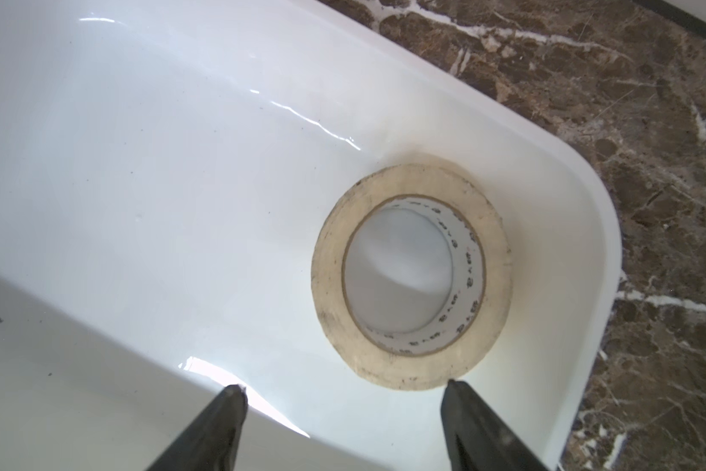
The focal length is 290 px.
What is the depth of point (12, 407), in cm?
16.5
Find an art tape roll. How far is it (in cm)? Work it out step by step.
Position in the image: (411, 361)
Edge pixels: (311, 277), (510, 277)
Size in pixels = 510 - 311 = 199 px
Real size ≈ 10.8 cm
Distance from the camera = focal length · real size / size in pixels = 290 · 10.8 / 199 = 15.7 cm
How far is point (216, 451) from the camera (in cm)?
7.6
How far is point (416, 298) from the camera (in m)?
0.193
